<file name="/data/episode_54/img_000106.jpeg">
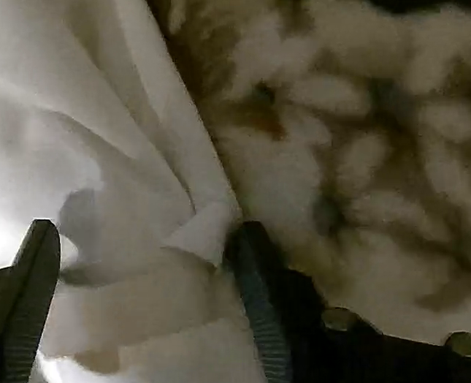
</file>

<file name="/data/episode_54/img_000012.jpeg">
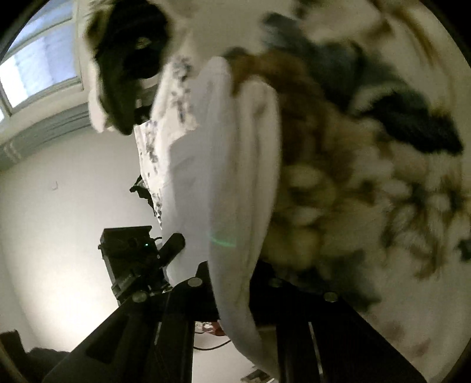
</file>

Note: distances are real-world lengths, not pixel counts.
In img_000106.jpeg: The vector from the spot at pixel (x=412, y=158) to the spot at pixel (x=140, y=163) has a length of 7.1 centimetres.
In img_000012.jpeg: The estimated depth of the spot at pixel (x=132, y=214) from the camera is 131.4 centimetres.
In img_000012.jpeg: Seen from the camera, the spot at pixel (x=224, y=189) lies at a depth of 7.3 centimetres.
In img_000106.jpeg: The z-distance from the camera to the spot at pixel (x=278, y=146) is 12.3 centimetres.
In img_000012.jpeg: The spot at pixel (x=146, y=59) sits 15.4 centimetres from the camera.
